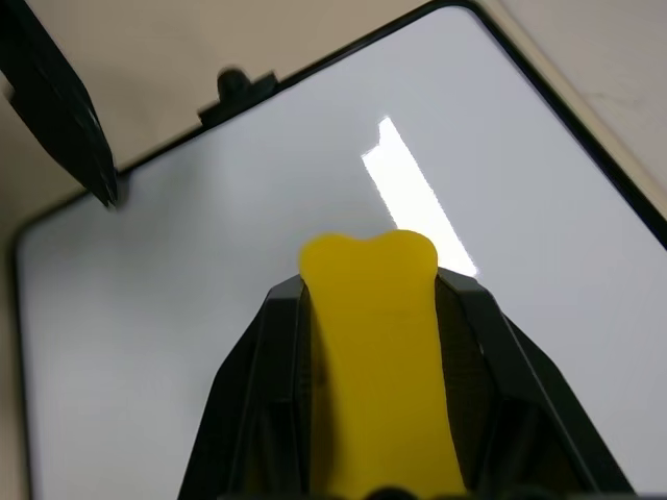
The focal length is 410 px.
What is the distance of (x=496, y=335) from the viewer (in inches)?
2.74

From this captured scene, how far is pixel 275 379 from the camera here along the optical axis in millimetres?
64

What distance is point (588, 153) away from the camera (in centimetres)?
12.3

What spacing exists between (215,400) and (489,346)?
45 mm

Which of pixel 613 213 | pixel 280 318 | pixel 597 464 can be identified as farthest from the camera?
pixel 613 213

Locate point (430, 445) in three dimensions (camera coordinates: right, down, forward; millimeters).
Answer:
(20, 38, 80)

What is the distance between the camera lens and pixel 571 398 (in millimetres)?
63

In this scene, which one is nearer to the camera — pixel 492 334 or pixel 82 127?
pixel 492 334

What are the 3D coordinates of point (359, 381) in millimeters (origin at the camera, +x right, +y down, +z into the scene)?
(6, 27, 85)

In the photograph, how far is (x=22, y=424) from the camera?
13.2 centimetres

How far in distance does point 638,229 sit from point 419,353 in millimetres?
77

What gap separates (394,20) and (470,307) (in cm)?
12.2

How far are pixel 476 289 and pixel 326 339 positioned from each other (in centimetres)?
3.3

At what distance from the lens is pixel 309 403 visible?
0.241 ft

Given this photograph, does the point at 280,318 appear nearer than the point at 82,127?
Yes

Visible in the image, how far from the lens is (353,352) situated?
87 millimetres

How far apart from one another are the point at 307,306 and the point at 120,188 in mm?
102

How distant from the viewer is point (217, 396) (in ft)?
0.211

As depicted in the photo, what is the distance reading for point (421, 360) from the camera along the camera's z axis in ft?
0.279

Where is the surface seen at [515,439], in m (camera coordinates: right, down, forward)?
(0.029, 0.029, 0.063)

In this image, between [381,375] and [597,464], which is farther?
[381,375]

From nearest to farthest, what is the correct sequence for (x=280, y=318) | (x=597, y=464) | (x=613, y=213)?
(x=597, y=464) < (x=280, y=318) < (x=613, y=213)

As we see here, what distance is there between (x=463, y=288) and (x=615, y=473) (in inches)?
1.48
